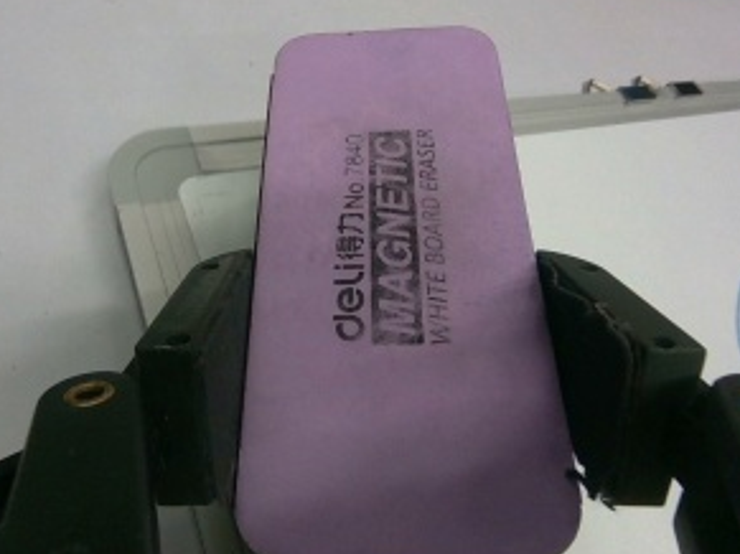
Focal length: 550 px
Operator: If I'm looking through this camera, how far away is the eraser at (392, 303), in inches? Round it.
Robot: about 3 in
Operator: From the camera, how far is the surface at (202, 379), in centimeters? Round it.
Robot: about 7 cm
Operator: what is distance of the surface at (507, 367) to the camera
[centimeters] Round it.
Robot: about 8 cm
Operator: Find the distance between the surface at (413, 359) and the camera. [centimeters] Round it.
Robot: about 8 cm
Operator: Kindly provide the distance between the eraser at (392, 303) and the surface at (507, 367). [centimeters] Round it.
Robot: about 2 cm
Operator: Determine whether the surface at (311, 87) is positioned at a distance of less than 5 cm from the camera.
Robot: no
